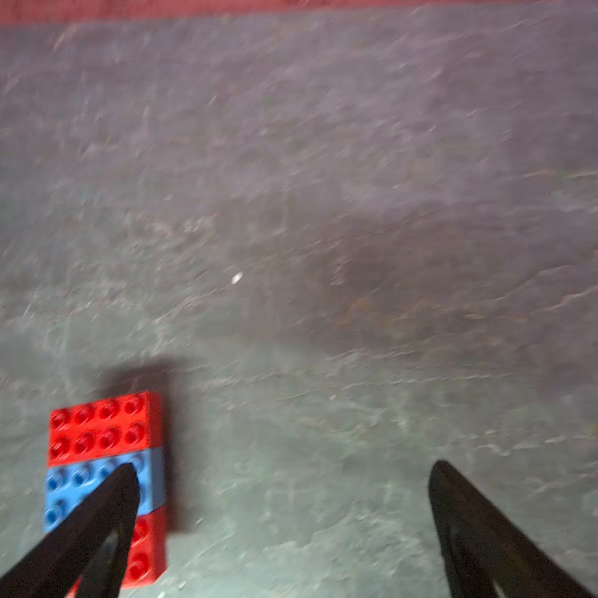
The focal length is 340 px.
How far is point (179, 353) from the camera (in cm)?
25.5
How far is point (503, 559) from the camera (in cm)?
6.4
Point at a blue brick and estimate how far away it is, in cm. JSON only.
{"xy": [74, 480], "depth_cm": 19.7}
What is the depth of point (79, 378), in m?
0.256
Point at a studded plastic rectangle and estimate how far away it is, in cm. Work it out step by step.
Pixel: (114, 426)
Edge pixels: (49, 439), (161, 417)
Size in pixels = √((161 - 49)² + (439 - 417)²) = 114 px
Physical size ≈ 6.8 cm
Depth = focal length · physical size / size in pixels = 340 · 6.8 / 114 = 20.3 cm
